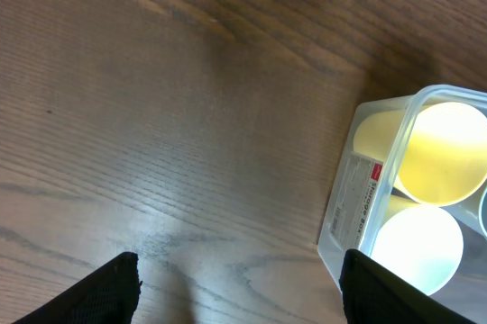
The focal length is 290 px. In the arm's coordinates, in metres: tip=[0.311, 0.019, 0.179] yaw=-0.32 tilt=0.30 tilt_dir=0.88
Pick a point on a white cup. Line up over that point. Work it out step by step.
White cup: pixel (418, 244)
Where the gripper would land: (211, 163)
Gap right in the picture: about 0.154 m
Gap up in the picture: about -0.048 m
Picture right, in the arm's axes = (cos(yaw), sin(yaw)) = (cos(-0.32), sin(-0.32)) = (0.949, -0.315)
Picture up, in the arm's axes = (-sin(yaw), cos(yaw)) = (0.315, 0.949)
Move = gap right * picture right + gap up * picture up = 0.154 * (0.949, -0.315) + (-0.048) * (0.315, 0.949) = (0.131, -0.094) m
Target = tip + move = (0.311, 0.019) + (0.131, -0.094) = (0.442, -0.075) m
Length of the move = sqrt(0.131^2 + (-0.094)^2) = 0.161 m
Already lined up (within 0.02 m)? 0.161 >= 0.02, so no
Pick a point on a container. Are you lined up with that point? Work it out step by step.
Container: pixel (481, 292)
Where the gripper would land: (211, 163)
Gap right in the picture: about 0.317 m
Gap up in the picture: about -0.156 m
Picture right, in the arm's axes = (cos(yaw), sin(yaw)) = (cos(-0.32), sin(-0.32)) = (0.949, -0.315)
Picture up, in the arm's axes = (-sin(yaw), cos(yaw)) = (0.315, 0.949)
Move = gap right * picture right + gap up * picture up = 0.317 * (0.949, -0.315) + (-0.156) * (0.315, 0.949) = (0.252, -0.248) m
Target = tip + move = (0.311, 0.019) + (0.252, -0.248) = (0.563, -0.229) m
Length of the move = sqrt(0.252^2 + (-0.248)^2) = 0.354 m
Lined up (within 0.02 m)? 0.354 >= 0.02, so no
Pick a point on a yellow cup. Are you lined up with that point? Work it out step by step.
Yellow cup: pixel (451, 149)
Where the gripper would land: (211, 163)
Gap right in the picture: about 0.188 m
Gap up in the picture: about 0.022 m
Picture right, in the arm's axes = (cos(yaw), sin(yaw)) = (cos(-0.32), sin(-0.32)) = (0.949, -0.315)
Picture up, in the arm's axes = (-sin(yaw), cos(yaw)) = (0.315, 0.949)
Move = gap right * picture right + gap up * picture up = 0.188 * (0.949, -0.315) + 0.022 * (0.315, 0.949) = (0.185, -0.038) m
Target = tip + move = (0.311, 0.019) + (0.185, -0.038) = (0.496, -0.019) m
Length of the move = sqrt(0.185^2 + (-0.038)^2) = 0.189 m
Lined up (within 0.02 m)? 0.189 >= 0.02, so no
